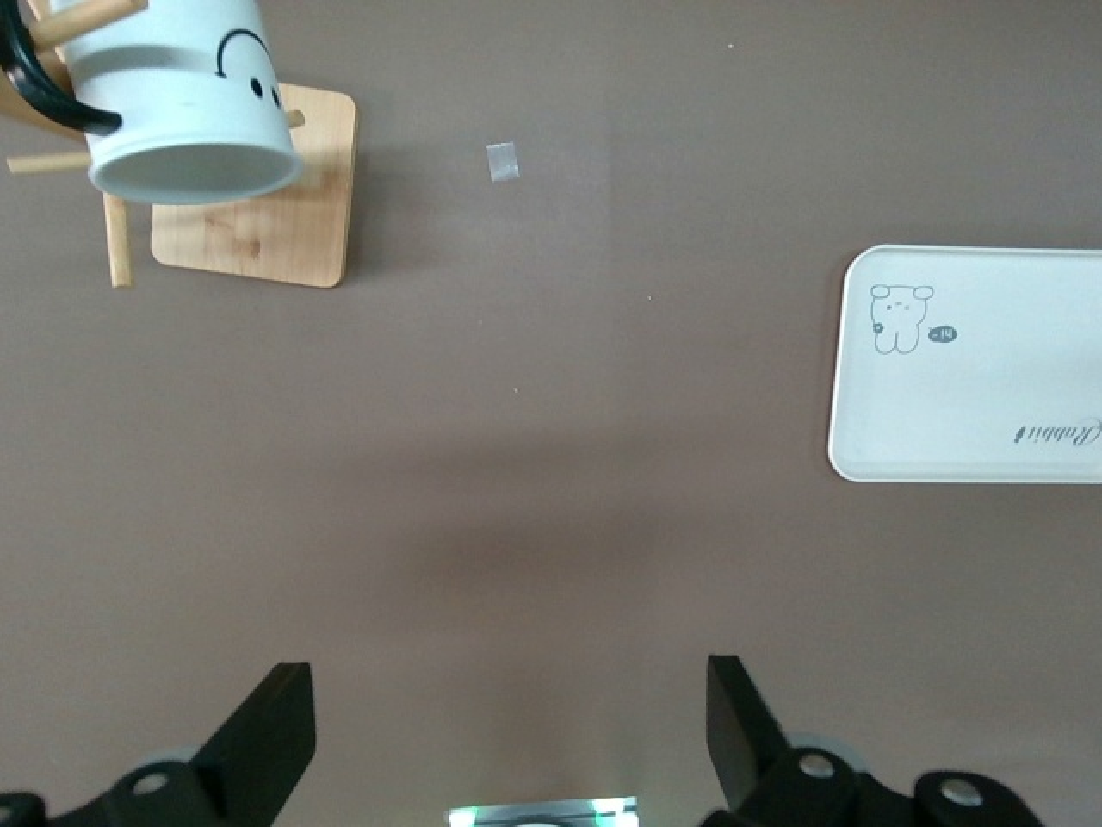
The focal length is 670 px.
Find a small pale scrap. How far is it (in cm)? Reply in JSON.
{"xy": [500, 154], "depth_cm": 56.9}
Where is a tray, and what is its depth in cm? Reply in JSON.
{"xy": [970, 371], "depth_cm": 62.3}
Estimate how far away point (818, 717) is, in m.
0.69
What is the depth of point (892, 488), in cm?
64.3
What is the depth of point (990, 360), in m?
0.62
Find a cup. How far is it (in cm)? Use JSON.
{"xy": [178, 107], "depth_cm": 28.1}
